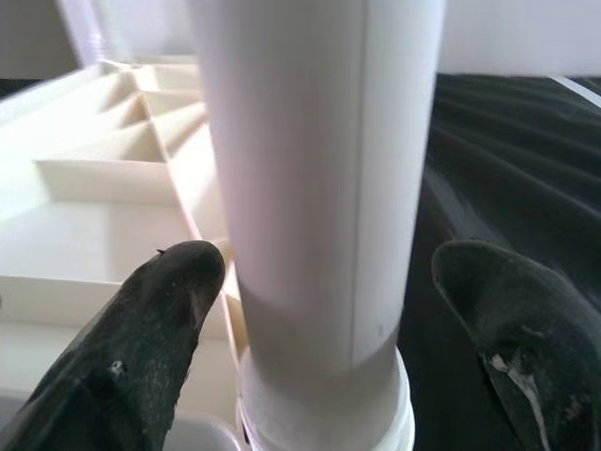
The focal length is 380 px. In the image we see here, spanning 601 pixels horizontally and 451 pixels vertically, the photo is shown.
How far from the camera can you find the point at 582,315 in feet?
0.21

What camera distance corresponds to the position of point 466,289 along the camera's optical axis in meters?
0.08

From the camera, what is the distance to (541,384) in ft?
0.20

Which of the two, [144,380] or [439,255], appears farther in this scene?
[439,255]

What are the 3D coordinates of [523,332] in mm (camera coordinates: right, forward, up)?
(38, 65, -19)

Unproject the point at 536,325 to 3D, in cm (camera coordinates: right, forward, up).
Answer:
(4.0, 6.3, -1.7)

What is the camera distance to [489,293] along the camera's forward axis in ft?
0.24

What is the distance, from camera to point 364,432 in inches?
3.39

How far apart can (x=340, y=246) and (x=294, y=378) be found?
0.04m

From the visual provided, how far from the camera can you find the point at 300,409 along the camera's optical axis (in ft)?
0.28

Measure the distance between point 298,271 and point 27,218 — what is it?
296 millimetres

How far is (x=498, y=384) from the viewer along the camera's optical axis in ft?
0.24

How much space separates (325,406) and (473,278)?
4.2 cm

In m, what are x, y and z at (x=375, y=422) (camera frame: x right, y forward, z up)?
(0.017, 0.087, -0.046)

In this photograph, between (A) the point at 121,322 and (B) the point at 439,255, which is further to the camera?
(B) the point at 439,255

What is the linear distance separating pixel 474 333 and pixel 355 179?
0.05m

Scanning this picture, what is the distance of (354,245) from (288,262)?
0.038ft

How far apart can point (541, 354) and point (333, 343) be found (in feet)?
0.12

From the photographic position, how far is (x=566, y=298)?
68 mm

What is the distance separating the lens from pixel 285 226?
0.203 feet
